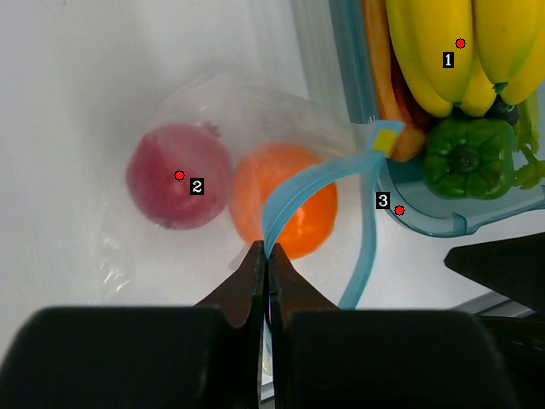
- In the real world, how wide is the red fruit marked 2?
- Something like 0.077 meters.
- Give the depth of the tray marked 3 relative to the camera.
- Estimated at 0.263 meters.
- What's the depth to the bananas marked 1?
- Roughly 0.215 meters.
